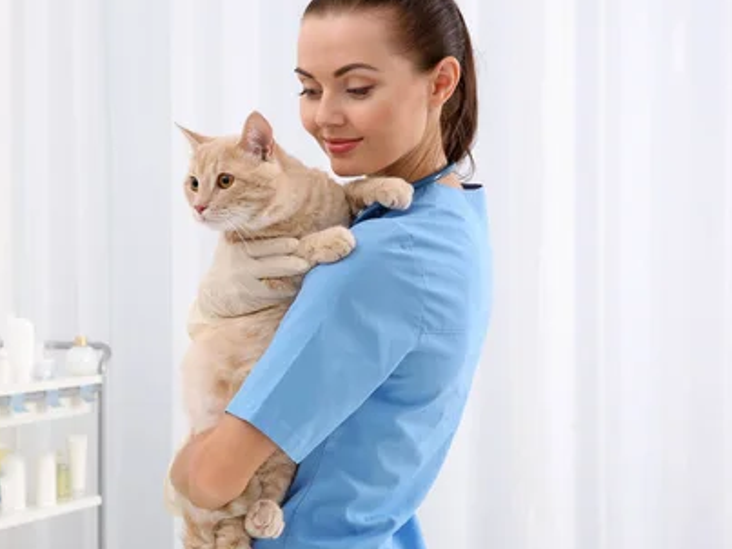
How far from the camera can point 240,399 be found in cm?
110

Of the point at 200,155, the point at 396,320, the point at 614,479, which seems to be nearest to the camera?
the point at 396,320

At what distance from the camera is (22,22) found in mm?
3574

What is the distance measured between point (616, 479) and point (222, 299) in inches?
77.6

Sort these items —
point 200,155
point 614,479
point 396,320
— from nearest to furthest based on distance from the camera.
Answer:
1. point 396,320
2. point 200,155
3. point 614,479

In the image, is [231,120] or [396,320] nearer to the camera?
[396,320]

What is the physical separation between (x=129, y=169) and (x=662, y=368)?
1528 mm

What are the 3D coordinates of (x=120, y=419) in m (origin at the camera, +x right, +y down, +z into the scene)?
(-0.68, 0.40, 3.53)

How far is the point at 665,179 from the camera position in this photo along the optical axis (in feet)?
9.91

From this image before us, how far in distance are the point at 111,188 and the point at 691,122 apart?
5.13 ft

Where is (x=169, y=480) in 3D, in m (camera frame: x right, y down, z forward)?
(-0.19, 0.19, 1.20)

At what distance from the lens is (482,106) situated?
312 centimetres

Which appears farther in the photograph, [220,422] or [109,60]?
[109,60]

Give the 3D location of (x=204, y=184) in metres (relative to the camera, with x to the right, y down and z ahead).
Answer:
(-0.17, -0.09, 1.33)

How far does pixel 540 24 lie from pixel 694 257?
0.66 metres

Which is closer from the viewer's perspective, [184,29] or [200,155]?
[200,155]

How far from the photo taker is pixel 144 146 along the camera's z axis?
3516mm

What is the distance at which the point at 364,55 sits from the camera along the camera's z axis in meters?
1.15

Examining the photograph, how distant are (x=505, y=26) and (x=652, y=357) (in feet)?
2.84

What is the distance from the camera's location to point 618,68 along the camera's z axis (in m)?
3.04

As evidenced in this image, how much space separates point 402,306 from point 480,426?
2064mm

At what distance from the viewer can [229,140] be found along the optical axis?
1.36 meters

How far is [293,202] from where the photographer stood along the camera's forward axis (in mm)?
1305
